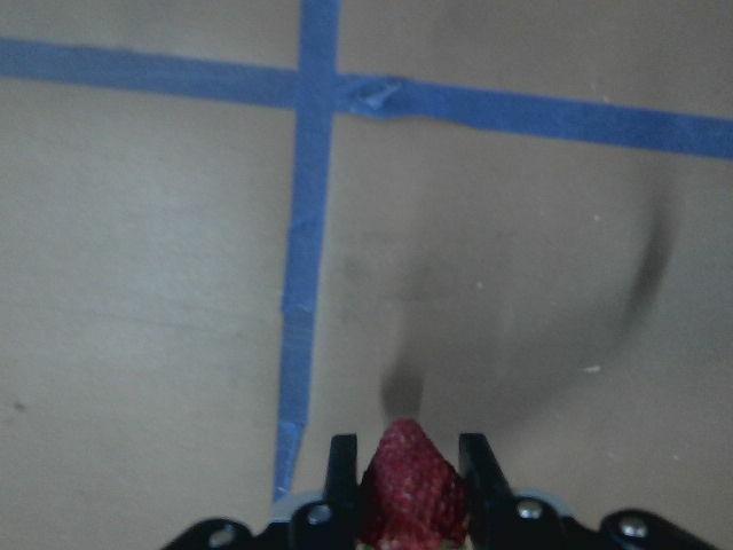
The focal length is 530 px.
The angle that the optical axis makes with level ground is 72 deg.
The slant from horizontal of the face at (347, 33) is 0 deg.
